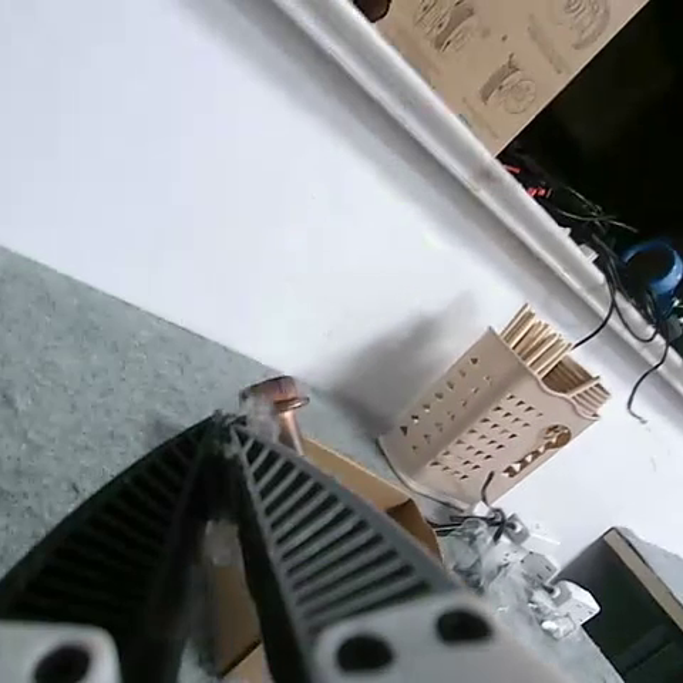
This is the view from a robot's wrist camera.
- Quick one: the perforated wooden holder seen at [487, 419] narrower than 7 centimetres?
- No
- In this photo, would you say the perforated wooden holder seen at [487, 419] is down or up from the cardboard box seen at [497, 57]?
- Down
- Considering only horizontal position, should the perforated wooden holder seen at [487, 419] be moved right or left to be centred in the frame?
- Left
